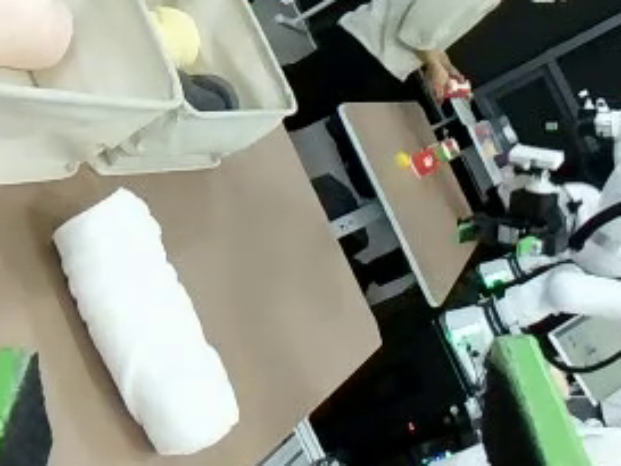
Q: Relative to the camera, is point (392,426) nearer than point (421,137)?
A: Yes
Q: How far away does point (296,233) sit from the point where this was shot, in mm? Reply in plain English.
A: From the viewpoint of this photo, point (296,233) is 1140 mm away.
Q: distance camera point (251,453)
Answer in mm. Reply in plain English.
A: In camera coordinates, point (251,453) has a depth of 792 mm.
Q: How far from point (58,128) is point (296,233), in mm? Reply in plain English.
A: Point (296,233) and point (58,128) are 596 mm apart.
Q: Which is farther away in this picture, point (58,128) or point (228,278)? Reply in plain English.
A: Of point (58,128) and point (228,278), the one farther from the camera is point (228,278).
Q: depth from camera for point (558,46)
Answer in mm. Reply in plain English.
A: Relative to the camera, point (558,46) sits at a depth of 4158 mm.
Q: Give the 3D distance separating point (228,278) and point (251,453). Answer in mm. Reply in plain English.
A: In the real scene, point (228,278) and point (251,453) are separated by 206 mm, point to point.
